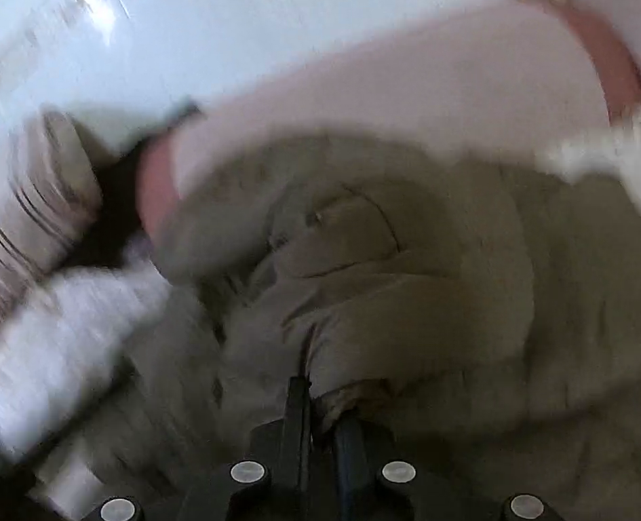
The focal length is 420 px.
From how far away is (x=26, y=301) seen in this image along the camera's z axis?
0.65 meters

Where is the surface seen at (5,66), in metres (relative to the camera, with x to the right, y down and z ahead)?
(-0.702, -0.447, 0.668)

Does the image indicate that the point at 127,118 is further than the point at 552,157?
Yes

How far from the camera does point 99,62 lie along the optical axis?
70.6cm

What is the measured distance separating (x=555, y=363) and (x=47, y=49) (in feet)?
3.26

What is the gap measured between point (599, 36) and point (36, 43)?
1.06m

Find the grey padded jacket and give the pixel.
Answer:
[421,273]

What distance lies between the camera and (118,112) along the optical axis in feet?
2.52

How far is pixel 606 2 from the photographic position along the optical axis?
0.49 m

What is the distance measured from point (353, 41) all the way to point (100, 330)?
67.7 centimetres

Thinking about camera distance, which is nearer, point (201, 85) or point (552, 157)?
point (552, 157)

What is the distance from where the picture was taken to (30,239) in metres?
0.59

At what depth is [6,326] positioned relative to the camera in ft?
2.05

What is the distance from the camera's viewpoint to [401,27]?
27.77 inches

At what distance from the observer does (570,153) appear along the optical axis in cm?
48.8

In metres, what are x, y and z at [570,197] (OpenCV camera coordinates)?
(0.211, -0.055, 0.307)

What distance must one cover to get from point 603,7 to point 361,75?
476mm

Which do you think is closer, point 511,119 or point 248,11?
point 511,119
